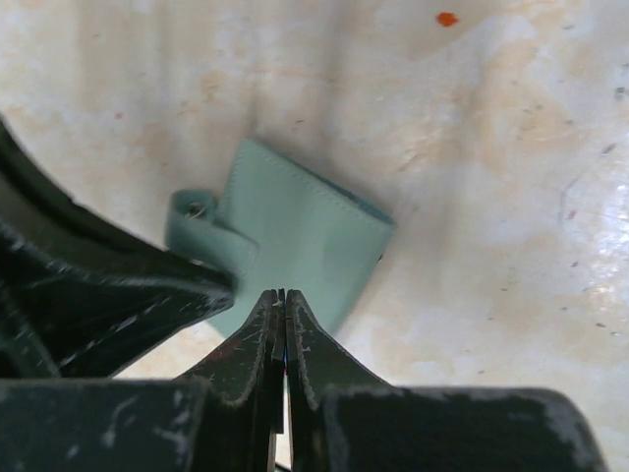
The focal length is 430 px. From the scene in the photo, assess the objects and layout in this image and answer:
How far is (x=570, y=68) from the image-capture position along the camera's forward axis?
142 millimetres

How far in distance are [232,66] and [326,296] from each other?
11.2 centimetres

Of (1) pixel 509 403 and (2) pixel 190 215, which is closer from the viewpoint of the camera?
(1) pixel 509 403

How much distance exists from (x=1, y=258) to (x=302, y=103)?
124mm

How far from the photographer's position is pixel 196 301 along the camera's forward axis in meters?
0.186

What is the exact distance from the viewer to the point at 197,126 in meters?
0.207

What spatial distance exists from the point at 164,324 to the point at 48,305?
0.164 feet

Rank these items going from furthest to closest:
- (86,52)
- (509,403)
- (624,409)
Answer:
(86,52)
(624,409)
(509,403)

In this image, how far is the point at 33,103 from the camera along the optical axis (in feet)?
0.820

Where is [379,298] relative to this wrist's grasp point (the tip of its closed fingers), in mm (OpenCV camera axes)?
(40, 7, 45)

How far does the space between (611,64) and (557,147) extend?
29mm

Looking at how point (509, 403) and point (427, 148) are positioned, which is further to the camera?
point (427, 148)

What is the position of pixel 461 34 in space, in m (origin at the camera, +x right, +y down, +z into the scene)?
(0.052, -0.071, 0.151)

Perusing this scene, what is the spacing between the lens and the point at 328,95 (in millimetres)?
176

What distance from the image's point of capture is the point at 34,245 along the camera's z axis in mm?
119

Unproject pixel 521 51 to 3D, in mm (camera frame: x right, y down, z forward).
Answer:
(70, -62, 146)

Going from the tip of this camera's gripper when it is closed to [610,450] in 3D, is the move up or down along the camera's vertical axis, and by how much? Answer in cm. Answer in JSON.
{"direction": "down", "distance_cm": 6.3}

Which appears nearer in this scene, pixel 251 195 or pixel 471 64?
pixel 471 64

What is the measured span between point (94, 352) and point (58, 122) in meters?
0.154

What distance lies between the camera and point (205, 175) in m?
0.213

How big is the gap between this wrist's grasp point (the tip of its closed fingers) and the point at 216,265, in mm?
65

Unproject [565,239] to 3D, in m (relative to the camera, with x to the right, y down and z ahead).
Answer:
(0.090, 0.001, 0.157)

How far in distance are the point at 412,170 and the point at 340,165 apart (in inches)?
1.19

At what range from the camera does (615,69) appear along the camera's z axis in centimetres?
13.7

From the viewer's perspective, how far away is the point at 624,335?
158 millimetres

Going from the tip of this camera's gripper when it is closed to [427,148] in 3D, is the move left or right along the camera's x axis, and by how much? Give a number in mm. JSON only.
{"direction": "right", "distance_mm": 54}

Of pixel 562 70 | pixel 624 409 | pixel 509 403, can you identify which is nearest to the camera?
pixel 509 403
